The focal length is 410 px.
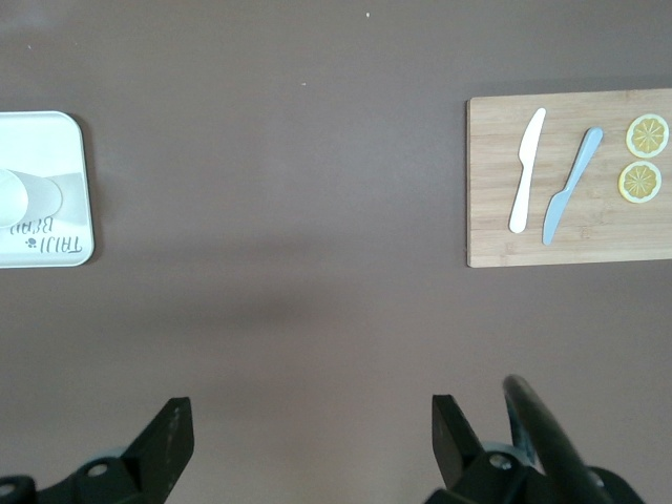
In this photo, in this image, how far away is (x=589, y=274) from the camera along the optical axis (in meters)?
0.60

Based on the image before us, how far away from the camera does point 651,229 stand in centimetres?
58.4

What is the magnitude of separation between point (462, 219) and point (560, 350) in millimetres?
256

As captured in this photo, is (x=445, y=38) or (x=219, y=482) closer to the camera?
(x=445, y=38)

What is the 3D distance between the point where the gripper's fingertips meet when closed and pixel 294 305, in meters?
0.45

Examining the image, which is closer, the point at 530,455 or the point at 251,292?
the point at 530,455

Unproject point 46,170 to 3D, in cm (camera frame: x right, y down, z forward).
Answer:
(-42.3, -12.1, 58.5)

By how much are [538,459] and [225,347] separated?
22.41 inches

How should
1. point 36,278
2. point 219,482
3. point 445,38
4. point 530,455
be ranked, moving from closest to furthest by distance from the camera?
point 530,455, point 445,38, point 36,278, point 219,482

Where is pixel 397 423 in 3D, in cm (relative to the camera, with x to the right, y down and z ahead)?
(9.4, 26.9, 64.0)

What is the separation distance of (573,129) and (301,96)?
38.3cm

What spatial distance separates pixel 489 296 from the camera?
2.001 feet

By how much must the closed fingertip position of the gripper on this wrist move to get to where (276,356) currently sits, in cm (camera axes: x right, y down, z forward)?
(-8.4, 9.8, 46.1)

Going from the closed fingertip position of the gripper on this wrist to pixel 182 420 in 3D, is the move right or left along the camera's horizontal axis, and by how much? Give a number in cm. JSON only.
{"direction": "left", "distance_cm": 4.3}

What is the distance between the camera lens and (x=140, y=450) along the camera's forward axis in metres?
0.11

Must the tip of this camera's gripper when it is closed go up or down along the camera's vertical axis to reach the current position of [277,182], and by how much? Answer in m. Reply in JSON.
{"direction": "up", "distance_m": 0.163}

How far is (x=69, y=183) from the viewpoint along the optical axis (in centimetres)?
58.6

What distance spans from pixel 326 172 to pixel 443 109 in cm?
18.9

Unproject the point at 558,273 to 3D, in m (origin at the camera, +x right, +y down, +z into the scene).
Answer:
(0.329, 0.030, 0.604)

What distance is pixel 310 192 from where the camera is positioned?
59.0cm

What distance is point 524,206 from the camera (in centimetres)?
57.5

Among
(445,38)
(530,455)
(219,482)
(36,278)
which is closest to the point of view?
(530,455)

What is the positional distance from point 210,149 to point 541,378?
1.995 feet

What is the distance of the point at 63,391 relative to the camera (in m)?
0.64

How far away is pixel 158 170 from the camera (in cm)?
58.7

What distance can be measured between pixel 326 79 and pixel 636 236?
50.3cm

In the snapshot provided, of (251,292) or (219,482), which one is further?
(219,482)
